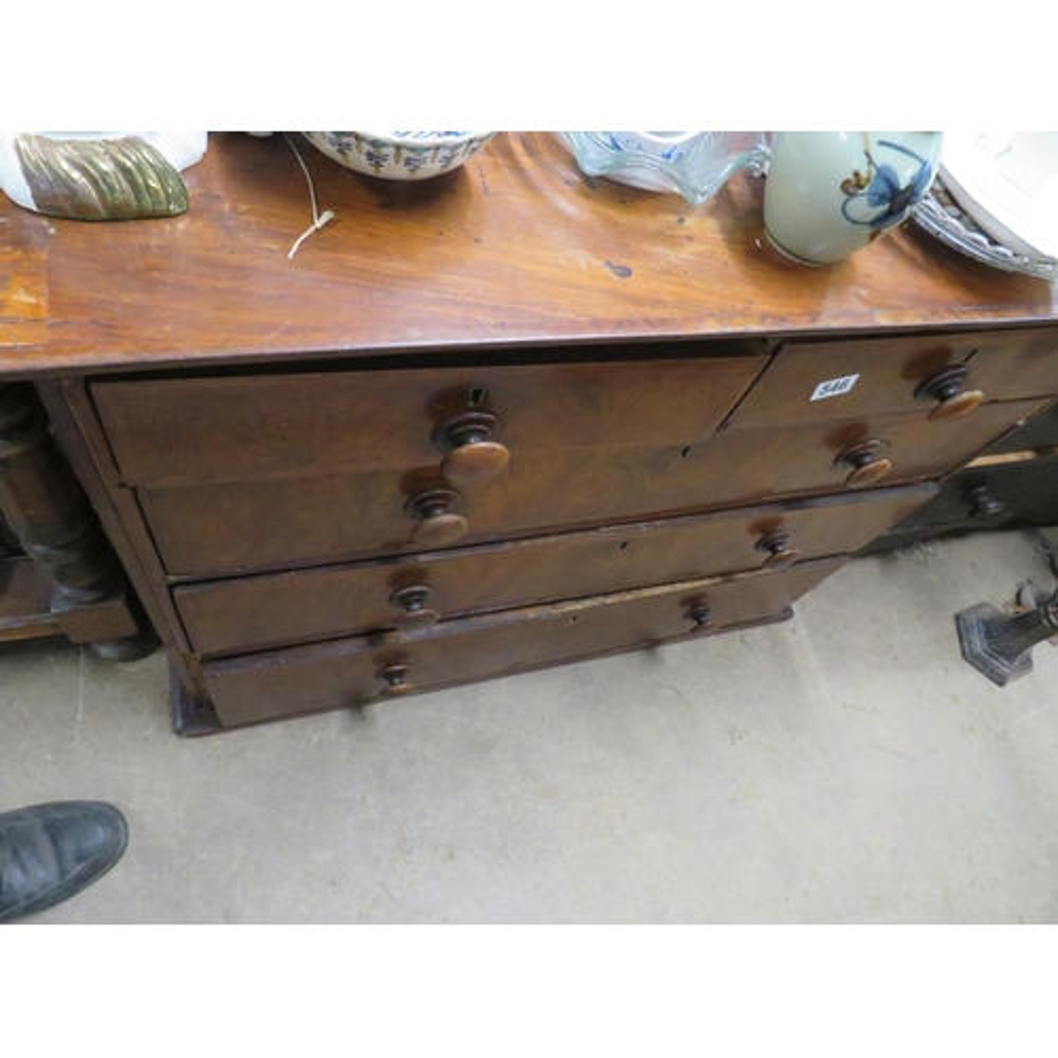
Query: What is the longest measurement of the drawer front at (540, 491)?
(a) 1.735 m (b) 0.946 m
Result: b
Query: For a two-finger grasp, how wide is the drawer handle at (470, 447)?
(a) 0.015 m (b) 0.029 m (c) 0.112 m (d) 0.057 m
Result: d
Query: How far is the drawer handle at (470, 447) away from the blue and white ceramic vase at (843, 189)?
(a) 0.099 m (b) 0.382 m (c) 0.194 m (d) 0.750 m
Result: b
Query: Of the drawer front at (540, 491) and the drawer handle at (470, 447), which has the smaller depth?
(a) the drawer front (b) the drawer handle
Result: b
